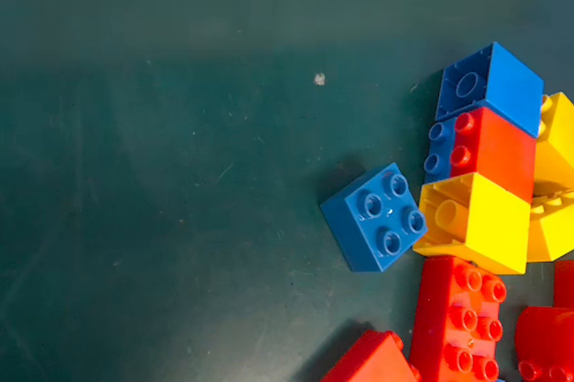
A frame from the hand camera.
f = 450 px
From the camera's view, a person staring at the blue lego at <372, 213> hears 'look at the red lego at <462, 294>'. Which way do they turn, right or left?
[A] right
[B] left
A
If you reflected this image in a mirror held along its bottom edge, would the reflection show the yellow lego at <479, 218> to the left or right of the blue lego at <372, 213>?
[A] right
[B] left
A
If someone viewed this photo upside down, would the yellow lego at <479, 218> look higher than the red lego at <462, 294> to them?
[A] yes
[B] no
B
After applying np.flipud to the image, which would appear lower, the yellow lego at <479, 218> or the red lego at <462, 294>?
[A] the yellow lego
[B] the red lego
A
